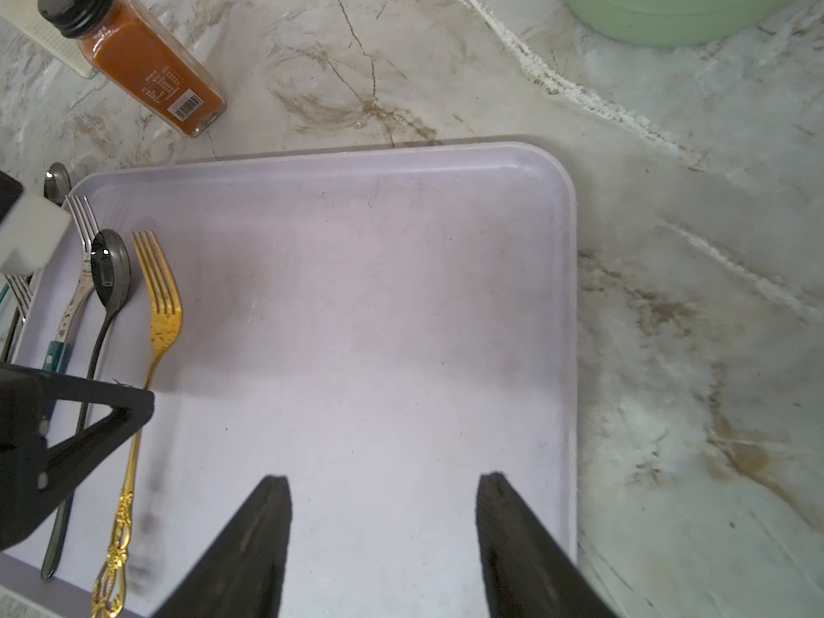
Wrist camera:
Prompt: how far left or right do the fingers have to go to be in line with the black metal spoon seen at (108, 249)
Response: Left by 7.6 inches

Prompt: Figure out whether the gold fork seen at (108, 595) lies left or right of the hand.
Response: Left

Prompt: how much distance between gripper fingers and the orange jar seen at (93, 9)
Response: 11.0 inches

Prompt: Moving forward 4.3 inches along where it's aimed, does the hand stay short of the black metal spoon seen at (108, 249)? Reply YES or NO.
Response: YES

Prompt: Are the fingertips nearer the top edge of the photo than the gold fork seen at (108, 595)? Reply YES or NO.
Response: YES

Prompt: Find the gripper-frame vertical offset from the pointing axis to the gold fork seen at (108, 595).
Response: Down by 6.6 inches

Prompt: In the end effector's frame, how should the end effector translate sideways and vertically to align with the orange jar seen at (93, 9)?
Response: Left by 6.6 inches and up by 4.5 inches

